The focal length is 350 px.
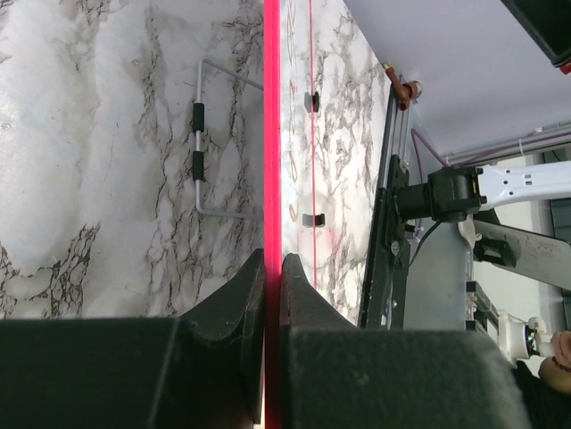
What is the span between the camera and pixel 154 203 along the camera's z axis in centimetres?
28.9

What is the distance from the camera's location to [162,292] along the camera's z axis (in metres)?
0.285

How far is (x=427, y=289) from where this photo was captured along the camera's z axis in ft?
2.428

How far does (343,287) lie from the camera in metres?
0.493

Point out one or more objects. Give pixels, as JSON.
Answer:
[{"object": "wire stand", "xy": [198, 134]}]

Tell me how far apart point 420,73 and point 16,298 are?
2.588 ft

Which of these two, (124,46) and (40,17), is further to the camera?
(124,46)

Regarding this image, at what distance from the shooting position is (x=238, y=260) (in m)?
0.351

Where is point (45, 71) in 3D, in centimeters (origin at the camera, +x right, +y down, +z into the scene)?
(-16.7, -10.1, 23.8)

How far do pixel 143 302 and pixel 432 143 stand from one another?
84.5 cm

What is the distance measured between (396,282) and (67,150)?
53.7 cm

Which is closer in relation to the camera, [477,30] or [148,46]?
[148,46]

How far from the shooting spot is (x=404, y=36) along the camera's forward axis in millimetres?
679

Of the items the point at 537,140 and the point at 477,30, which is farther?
the point at 537,140

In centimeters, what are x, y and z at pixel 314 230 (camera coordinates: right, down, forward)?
(3.5, 1.5, 45.6)

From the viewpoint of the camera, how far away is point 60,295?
228 millimetres

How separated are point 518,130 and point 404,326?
1.870ft

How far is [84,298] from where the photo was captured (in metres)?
0.239
